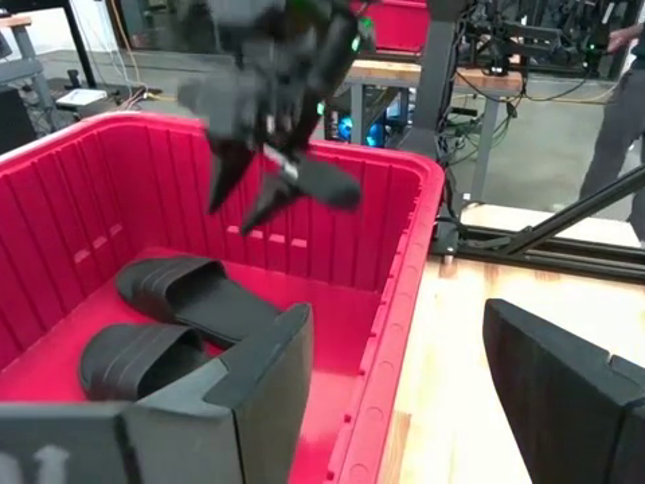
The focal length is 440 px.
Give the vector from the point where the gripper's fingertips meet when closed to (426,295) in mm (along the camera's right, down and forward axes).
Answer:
(129, 56, 503)

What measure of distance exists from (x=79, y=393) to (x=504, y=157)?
3.077 m

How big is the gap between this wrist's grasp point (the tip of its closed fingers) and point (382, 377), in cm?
15.0

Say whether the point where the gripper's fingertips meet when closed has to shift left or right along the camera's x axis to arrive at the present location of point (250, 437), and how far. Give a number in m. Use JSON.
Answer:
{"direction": "left", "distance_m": 0.031}

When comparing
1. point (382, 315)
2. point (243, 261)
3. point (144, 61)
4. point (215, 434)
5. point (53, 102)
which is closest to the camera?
point (215, 434)

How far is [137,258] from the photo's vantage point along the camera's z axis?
66.7 cm

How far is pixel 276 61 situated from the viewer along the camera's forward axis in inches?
13.30

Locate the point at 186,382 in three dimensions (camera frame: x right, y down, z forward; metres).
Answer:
(-0.021, 0.021, 0.068)

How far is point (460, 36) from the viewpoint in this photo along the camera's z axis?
22.11 inches

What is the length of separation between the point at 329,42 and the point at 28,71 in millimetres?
3831

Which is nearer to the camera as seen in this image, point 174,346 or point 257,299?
point 174,346

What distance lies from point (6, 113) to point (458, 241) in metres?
3.101

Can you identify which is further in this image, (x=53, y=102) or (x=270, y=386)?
(x=53, y=102)

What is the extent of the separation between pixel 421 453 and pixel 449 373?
0.108 m

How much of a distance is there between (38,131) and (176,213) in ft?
10.615

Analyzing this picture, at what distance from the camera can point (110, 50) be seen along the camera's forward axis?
5.102 meters

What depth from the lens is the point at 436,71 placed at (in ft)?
1.885

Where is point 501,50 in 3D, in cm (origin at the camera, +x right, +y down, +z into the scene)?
(70.4, -75.1, 164.4)

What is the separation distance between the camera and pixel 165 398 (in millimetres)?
63

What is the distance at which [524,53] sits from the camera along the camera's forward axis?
5.267ft

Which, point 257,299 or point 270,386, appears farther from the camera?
point 257,299

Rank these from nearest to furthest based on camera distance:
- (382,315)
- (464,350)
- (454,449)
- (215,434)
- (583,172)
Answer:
(215,434) < (382,315) < (454,449) < (464,350) < (583,172)

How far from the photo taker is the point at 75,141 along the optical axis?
0.530 m

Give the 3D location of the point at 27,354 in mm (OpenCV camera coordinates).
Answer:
(-333, 128, 521)

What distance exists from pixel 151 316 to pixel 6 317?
0.475 ft

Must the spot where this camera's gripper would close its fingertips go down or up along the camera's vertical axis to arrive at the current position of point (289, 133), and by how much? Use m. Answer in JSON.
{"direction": "up", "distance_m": 0.109}

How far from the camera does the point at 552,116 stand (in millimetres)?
3732
